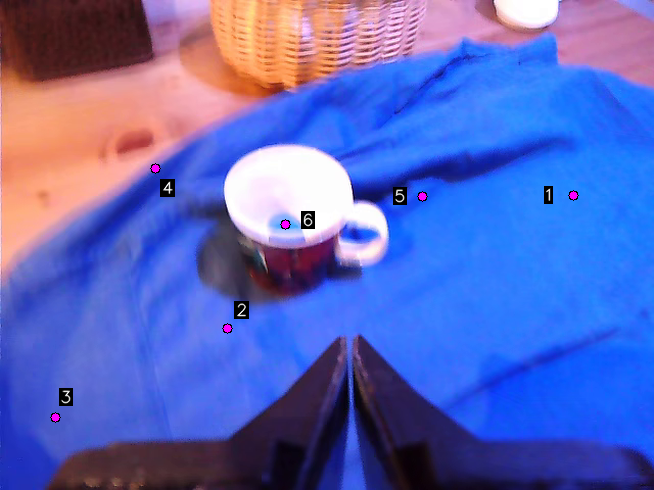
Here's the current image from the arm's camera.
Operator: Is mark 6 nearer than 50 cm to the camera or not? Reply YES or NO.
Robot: YES
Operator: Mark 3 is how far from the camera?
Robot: 26.6 cm
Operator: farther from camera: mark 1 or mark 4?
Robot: mark 1
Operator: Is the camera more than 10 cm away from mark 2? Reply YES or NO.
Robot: YES
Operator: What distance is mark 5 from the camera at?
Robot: 39.3 cm
